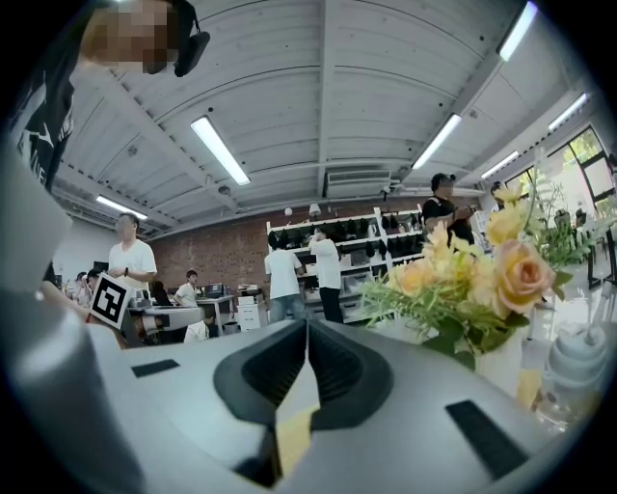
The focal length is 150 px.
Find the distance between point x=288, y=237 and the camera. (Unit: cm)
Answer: 251.8 cm from the camera.
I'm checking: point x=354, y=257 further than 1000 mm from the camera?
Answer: Yes.
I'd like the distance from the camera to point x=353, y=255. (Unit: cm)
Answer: Maybe 242.3 cm.
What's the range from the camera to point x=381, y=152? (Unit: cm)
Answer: 227.9 cm or so.
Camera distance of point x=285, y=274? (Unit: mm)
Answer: That's 1895 mm.
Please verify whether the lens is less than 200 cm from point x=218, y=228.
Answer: No.
